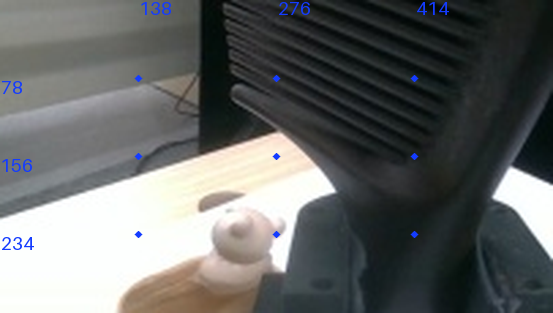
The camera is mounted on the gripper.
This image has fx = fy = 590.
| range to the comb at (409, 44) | 0.071m |
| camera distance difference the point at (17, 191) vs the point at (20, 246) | 1.247m |
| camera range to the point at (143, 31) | 1.692m |
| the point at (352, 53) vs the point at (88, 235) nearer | The point at (352, 53) |
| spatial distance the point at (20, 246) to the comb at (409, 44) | 0.409m |
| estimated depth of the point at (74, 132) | 1.899m |
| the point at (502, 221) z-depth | 0.095m |
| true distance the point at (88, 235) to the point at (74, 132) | 1.538m |
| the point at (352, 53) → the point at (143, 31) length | 1.688m |
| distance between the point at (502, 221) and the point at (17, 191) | 1.737m |
